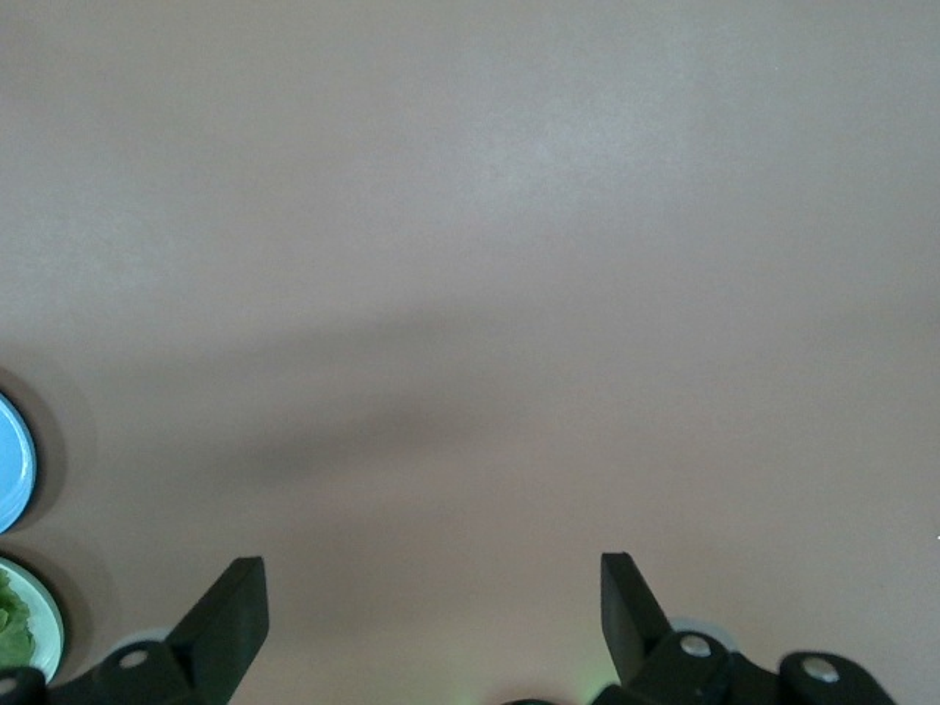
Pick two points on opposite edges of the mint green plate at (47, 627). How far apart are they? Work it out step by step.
True span ~ 12.0 cm
Opposite edges: (24, 568), (54, 673)
Apparent span = sqrt((54 - 24)**2 + (673 - 568)**2) = 109 px
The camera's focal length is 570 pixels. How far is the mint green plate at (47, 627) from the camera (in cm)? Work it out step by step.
Distance from the camera = focal length * true span / apparent span = 570 * 12.0 / 109 = 62.8 cm
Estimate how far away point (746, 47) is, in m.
0.504
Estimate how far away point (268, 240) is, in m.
0.541
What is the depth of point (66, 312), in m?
0.556
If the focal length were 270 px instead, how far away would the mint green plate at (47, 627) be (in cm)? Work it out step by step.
Distance from the camera = focal length * true span / apparent span = 270 * 12.0 / 109 = 29.7 cm
